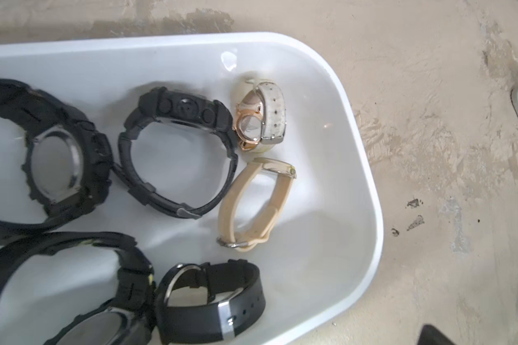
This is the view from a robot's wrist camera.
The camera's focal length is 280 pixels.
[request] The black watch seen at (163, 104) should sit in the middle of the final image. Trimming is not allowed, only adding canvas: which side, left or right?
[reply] left
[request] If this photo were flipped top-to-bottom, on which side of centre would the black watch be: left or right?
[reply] left
